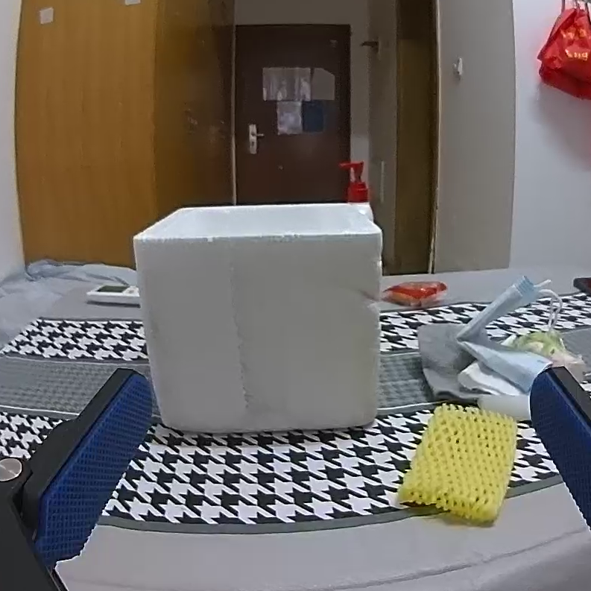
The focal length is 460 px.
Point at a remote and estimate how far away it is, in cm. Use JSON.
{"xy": [113, 293], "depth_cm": 63.1}
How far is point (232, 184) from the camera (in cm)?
397.1
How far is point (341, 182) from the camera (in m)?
4.13
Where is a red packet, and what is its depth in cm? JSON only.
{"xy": [415, 291], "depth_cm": 63.2}
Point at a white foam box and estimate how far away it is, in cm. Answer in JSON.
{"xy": [262, 323], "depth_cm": 32.0}
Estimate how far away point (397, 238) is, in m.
3.15
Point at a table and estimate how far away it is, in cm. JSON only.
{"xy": [337, 576], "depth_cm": 20.2}
